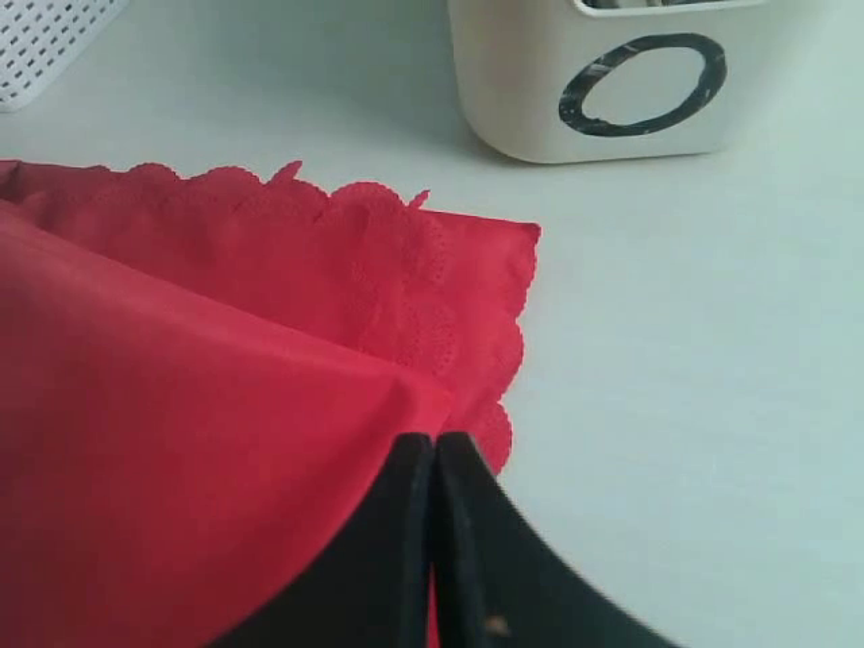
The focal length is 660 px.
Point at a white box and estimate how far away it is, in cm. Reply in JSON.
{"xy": [569, 81], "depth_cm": 27.0}
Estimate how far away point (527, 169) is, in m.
0.330
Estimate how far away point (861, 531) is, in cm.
23.3
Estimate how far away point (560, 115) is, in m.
0.289
